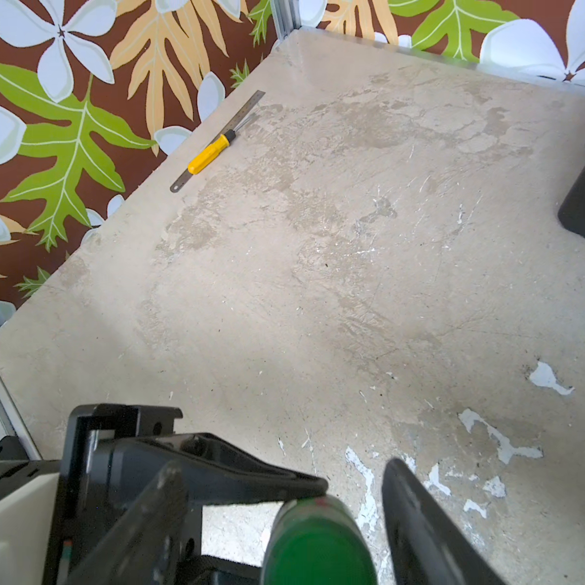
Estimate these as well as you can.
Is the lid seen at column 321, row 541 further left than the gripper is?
no
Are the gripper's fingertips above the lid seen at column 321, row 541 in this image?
yes
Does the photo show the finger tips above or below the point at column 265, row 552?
above
